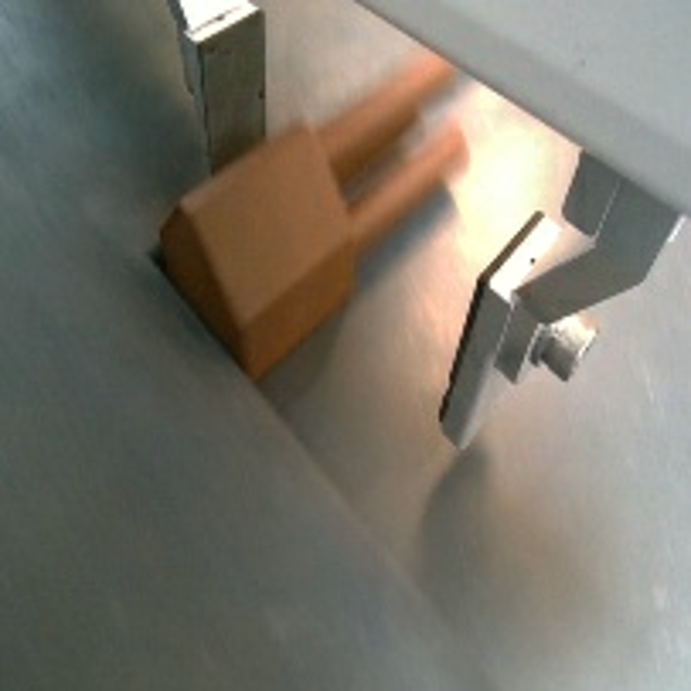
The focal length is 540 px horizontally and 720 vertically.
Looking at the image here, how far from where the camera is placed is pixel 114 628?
0.05 m

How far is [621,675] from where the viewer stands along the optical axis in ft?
0.37

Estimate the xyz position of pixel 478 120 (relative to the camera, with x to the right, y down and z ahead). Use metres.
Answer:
(0.053, -0.068, 0.224)

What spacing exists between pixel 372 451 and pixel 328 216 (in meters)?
0.05

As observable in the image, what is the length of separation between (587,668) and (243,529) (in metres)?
0.08

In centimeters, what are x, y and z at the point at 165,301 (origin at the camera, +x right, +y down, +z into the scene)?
(-4.9, -0.9, 14.2)

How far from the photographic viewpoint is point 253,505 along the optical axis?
3.57 inches

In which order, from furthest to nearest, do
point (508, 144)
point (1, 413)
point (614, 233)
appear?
1. point (508, 144)
2. point (614, 233)
3. point (1, 413)

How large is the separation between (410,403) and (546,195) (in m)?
0.09

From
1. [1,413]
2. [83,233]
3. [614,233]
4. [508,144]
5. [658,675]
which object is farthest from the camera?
[508,144]

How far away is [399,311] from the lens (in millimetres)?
167

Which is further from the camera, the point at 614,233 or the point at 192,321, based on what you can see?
the point at 192,321

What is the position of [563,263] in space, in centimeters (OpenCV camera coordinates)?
(3.9, -1.1, 9.9)

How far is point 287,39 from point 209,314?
8.7 centimetres

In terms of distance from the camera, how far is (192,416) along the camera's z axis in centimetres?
10.0

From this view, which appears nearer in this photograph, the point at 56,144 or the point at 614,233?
the point at 614,233

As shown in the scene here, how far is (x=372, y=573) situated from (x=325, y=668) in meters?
0.03

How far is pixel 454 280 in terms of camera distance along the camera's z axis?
0.572 ft

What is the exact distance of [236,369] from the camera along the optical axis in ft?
0.46

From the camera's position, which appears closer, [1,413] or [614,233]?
[1,413]

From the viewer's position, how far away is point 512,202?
0.645 ft

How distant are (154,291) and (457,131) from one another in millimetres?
109

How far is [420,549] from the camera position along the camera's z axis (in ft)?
0.41
